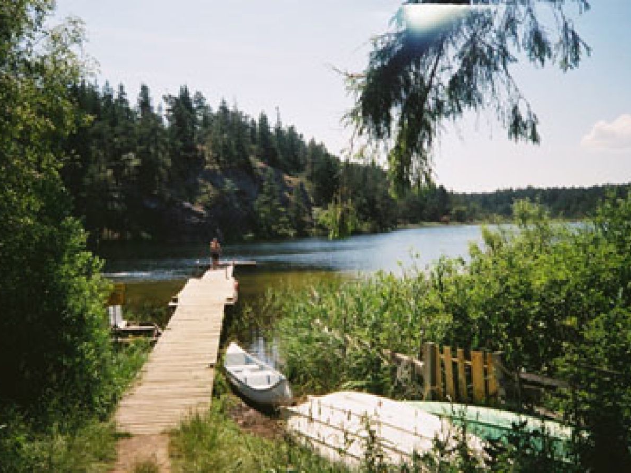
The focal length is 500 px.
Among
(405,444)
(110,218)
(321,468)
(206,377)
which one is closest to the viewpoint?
(321,468)

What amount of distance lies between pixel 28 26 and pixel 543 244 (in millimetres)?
13200

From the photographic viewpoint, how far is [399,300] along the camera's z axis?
37.0 feet

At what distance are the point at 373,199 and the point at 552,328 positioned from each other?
134 inches

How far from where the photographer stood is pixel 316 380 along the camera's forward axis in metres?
11.0

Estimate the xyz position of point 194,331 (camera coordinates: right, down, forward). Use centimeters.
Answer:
(-330, 260, 1350)

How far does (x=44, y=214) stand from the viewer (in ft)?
27.2

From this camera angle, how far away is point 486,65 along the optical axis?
5.32 m

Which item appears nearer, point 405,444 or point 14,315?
point 405,444

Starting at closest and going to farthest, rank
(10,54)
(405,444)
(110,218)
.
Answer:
(405,444), (10,54), (110,218)

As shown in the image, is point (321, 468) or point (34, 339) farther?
point (34, 339)

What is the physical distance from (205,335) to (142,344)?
5.77 feet

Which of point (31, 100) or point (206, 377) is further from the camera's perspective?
point (206, 377)

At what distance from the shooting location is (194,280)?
2226cm

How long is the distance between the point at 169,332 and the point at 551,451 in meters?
11.4

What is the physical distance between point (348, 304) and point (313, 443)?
21.2ft

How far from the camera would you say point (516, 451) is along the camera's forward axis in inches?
134

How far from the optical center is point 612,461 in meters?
3.28

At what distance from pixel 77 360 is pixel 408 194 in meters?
5.61

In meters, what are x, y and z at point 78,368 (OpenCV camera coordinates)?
(-3.68, 2.04, 7.69)

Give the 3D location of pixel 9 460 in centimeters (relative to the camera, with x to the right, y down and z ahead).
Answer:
(-327, 239, 528)

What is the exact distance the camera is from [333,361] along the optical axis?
10.9 meters

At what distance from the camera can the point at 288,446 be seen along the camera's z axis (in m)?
5.06
